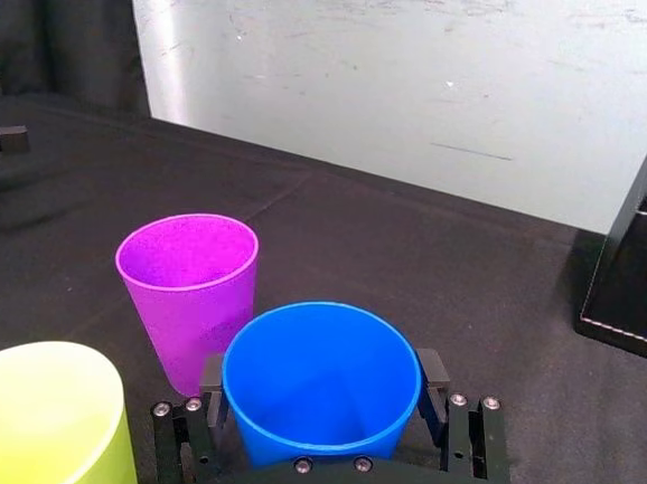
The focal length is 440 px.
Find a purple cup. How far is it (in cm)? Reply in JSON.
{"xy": [185, 265], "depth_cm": 23.4}
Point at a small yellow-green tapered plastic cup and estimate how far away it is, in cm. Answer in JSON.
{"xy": [31, 447], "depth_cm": 15.7}
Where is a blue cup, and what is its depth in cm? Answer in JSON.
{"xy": [322, 377], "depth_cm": 18.9}
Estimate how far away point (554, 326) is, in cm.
27.8
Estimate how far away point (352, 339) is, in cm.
18.0
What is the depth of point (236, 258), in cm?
22.8
